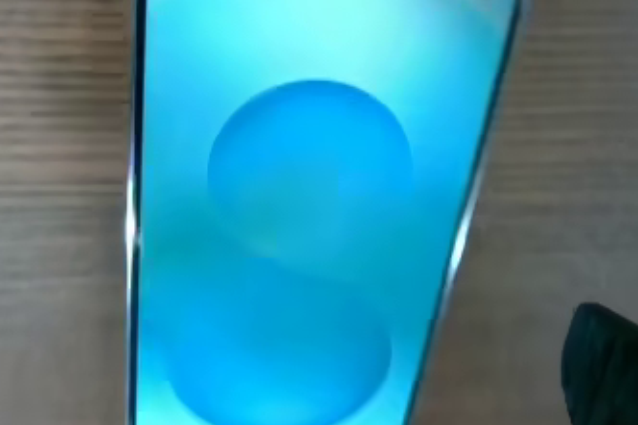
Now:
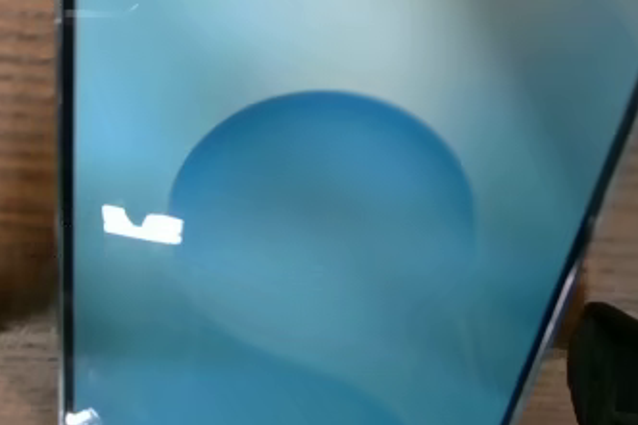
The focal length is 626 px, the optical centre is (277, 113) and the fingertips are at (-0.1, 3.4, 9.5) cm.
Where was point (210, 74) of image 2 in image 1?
[233, 76]
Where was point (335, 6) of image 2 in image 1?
[313, 28]
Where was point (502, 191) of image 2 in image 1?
[425, 138]
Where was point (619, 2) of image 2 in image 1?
[484, 15]
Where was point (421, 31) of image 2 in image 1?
[367, 40]
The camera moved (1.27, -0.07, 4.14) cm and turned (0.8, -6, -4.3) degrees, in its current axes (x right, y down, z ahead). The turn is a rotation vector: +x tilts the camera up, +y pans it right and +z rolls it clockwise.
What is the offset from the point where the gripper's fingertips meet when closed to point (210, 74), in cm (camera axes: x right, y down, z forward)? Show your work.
Same point in image 1: (233, 76)
Lens distortion: small
Without the rotation = (233, 76) rotated by (-0.8, 6, 4.3) degrees = (301, 84)
Parallax in x = 301 - 210 = 91 px
Pixels from centre = 301 - 277 = 24 px
Depth = (focal length × move right - pixels from centre × move ahead) / parallax = (626 × 1.27 - 24 × 4.14) / 91 = (795.02 - 99.36) / 91 = 695.66 / 91 = 7.6 cm
Right of the camera = (x - centre x) × depth / focal length = (210 - 277) × 7.6 / 626 = -0.8 cm
Down from the camera = (y - centre y) × depth / focal length = (74 - 113) × 7.6 / 626 = -0.5 cm
Offset = (right, down, depth) - fingertips = (-0.8, -0.5, 7.6) - (-0.1, 3.4, 9.5) = (-0.7, -3.9, -1.9) cm
If I closed now, would that point be between the fingertips? no
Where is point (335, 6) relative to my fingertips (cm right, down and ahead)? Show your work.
Same point in image 1: (313, 28)
Lens distortion: small
Without the rotation = (313, 28) rotated by (-0.8, 6, 4.3) degrees = (385, 41)
Parallax in x = 385 - 335 = 50 px
Pixels from centre = 385 - 277 = 108 px
Depth = (focal length × move right - pixels from centre × move ahead) / parallax = (626 × 1.27 - 108 × 4.14) / 50 = (795.02 - 447.12) / 50 = 347.9 / 50 = 7.0 cm
Right of the camera = (x - centre x) × depth / focal length = (335 - 277) × 7.0 / 626 = 0.6 cm
Down from the camera = (y - centre y) × depth / focal length = (6 - 113) × 7.0 / 626 = -1.2 cm
Offset = (right, down, depth) - fingertips = (0.6, -1.2, 7.0) - (-0.1, 3.4, 9.5) = (0.7, -4.6, -2.5) cm
If I closed now, would that point be between the fingertips? no
